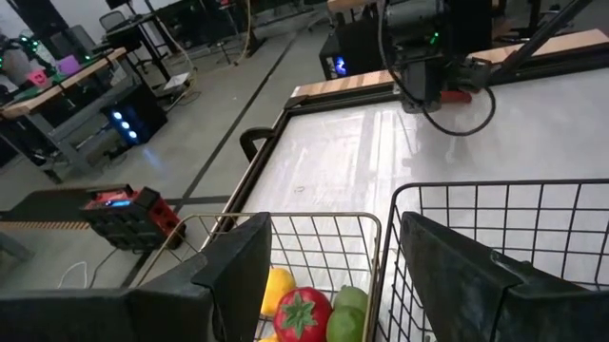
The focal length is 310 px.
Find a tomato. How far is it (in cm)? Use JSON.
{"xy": [305, 308], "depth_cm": 33.6}
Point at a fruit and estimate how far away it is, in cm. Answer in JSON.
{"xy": [280, 281], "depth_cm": 39.8}
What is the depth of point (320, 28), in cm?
458.6
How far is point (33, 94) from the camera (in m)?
2.71
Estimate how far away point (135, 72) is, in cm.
351.5
